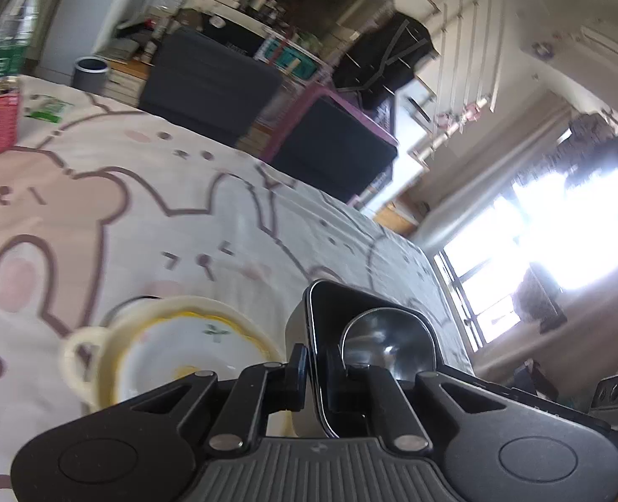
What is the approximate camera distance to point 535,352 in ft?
5.74

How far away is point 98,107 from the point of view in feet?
1.40

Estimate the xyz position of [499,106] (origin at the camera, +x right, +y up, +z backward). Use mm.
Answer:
(1886, 1505, -2490)

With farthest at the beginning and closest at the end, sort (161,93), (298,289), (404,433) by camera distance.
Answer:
(161,93) → (298,289) → (404,433)

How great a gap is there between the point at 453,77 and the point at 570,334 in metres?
2.01

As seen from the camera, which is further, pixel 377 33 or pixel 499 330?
pixel 499 330

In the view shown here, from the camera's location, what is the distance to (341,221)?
690 mm

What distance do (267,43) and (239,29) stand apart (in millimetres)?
211

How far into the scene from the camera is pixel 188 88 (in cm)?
79.8

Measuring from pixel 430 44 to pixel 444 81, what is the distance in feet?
1.16

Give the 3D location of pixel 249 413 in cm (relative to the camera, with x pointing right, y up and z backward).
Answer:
(-1.5, -3.9, -6.8)

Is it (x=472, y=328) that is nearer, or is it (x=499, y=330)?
(x=499, y=330)

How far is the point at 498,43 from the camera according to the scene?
64.30 inches

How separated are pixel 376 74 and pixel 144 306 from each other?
6.662 feet

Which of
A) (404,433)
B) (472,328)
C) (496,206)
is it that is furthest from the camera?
(496,206)

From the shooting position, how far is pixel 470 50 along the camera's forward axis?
1696 mm

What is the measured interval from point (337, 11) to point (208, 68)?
1.78 metres

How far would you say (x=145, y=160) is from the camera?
16.88 inches

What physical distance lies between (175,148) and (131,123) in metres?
0.10

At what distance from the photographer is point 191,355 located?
262 millimetres

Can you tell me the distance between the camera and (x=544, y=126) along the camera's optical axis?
2210mm

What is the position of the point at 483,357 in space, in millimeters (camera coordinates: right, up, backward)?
(1423, -836, -2158)

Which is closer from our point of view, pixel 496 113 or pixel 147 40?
pixel 147 40
